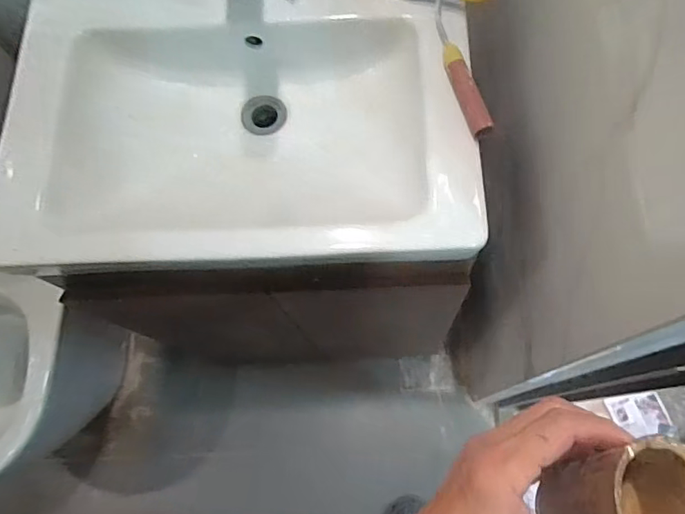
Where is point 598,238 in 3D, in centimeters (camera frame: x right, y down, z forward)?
(32.2, -2.3, 63.3)

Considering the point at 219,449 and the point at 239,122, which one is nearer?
the point at 239,122

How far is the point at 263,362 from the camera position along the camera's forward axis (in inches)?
56.09

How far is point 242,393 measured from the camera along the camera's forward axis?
1435mm

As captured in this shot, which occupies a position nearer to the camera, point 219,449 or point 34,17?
point 34,17

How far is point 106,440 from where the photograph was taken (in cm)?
145.5

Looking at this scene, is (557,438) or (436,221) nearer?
(557,438)

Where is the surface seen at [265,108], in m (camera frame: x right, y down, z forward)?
(-0.104, -0.212, 0.776)

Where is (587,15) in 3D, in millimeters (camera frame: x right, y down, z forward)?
(338, -330, 691)

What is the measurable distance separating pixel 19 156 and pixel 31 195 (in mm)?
54

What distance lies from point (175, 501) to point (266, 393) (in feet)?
1.09

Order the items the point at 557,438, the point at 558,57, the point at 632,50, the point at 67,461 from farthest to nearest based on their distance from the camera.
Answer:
the point at 67,461 > the point at 558,57 > the point at 632,50 > the point at 557,438

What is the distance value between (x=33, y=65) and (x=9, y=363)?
0.85m

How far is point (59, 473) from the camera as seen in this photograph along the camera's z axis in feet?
4.56

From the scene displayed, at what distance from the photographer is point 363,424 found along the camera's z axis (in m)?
1.45

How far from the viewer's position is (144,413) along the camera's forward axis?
1.50m

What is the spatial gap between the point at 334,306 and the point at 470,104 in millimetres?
868

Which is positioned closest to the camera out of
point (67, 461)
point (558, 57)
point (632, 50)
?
point (632, 50)

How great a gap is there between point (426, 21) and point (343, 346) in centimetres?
93.3

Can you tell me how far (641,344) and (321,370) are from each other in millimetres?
1076

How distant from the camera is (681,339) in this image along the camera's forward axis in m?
0.40

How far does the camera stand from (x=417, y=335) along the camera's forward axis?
1395 mm

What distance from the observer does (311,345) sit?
1.42 meters
